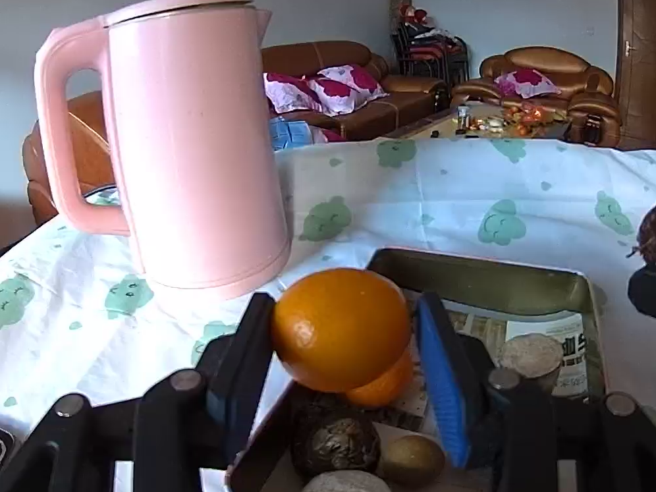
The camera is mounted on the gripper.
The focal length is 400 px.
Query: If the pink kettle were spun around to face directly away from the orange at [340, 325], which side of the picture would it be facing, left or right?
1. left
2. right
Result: 1.
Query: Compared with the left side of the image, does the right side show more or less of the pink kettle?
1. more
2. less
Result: 2.
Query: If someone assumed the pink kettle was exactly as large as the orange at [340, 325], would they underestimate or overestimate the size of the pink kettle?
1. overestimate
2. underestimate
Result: 2.
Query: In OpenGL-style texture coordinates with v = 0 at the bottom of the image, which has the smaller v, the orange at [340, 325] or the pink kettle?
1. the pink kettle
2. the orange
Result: 2.
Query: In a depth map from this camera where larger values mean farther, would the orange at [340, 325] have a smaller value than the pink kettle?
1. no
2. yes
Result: 2.
